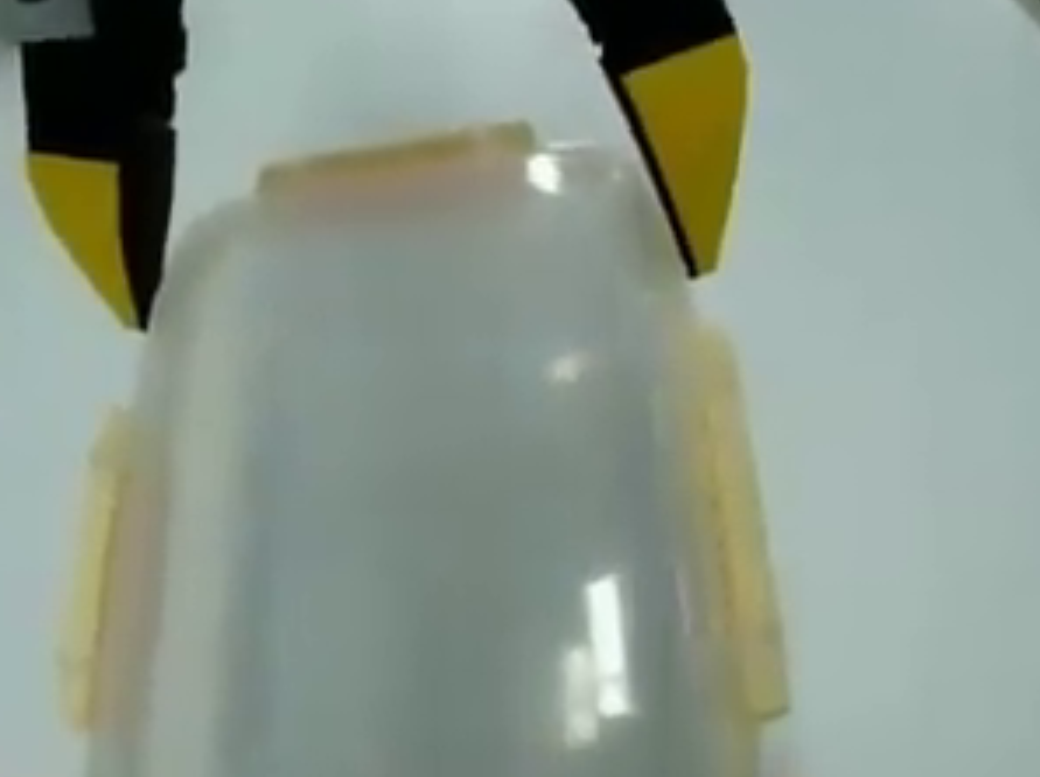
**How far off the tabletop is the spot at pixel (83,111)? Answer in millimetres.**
115 mm

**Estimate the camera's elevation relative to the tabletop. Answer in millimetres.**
177 mm

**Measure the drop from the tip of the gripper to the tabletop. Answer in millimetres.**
46 mm

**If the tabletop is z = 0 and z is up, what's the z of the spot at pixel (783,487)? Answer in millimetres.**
0 mm

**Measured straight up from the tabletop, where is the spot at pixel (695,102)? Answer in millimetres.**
98 mm

